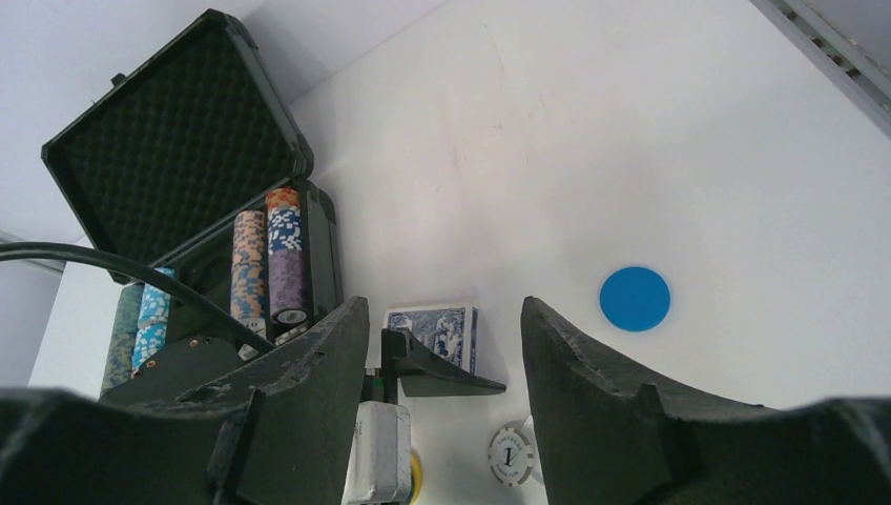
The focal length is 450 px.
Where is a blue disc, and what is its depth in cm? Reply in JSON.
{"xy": [636, 297], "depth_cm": 34.1}
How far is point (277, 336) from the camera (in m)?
0.44
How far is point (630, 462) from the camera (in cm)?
6.2
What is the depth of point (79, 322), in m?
0.74
